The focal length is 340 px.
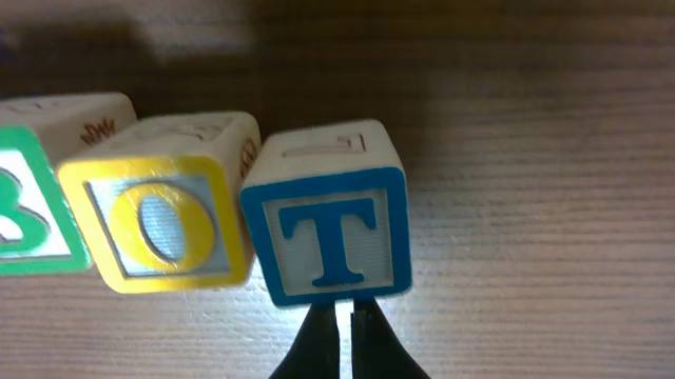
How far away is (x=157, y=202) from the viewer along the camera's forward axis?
6.2 cm

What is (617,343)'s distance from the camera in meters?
0.120

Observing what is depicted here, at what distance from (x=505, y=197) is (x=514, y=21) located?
0.148 feet

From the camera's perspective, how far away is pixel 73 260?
0.067 metres

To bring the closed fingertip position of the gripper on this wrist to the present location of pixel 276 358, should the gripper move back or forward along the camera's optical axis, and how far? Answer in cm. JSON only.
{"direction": "forward", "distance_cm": 2.8}

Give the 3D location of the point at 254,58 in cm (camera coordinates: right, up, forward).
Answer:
(-1.9, 3.0, 8.0)

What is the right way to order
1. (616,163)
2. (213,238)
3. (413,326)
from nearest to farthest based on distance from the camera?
(213,238) < (616,163) < (413,326)

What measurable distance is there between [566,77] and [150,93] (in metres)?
0.101

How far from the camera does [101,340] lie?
119 millimetres

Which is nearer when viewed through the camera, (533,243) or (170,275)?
(170,275)

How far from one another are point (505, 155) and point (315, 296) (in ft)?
0.201

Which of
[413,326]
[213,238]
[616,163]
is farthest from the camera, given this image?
[413,326]

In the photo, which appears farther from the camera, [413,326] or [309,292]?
[413,326]

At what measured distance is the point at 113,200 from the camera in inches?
2.43

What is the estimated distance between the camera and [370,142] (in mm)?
71

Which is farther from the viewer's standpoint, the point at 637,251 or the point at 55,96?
the point at 637,251

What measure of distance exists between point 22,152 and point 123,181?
0.017m

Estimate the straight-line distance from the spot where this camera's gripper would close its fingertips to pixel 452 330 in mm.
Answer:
49

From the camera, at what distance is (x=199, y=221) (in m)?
0.063

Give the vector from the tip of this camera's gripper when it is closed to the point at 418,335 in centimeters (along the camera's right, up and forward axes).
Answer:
(2.9, -1.6, 2.3)

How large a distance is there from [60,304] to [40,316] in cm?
1.0

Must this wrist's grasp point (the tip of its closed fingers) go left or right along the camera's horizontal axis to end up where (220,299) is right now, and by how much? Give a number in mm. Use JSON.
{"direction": "left", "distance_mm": 37}

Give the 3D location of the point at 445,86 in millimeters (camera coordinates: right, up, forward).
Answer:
(27, 25, 82)

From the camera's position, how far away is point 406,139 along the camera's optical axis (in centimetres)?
8.8

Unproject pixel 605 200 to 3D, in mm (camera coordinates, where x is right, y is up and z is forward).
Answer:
(77, -4, 96)

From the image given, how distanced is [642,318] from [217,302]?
0.143 meters

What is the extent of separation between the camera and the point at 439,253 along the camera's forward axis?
103 mm
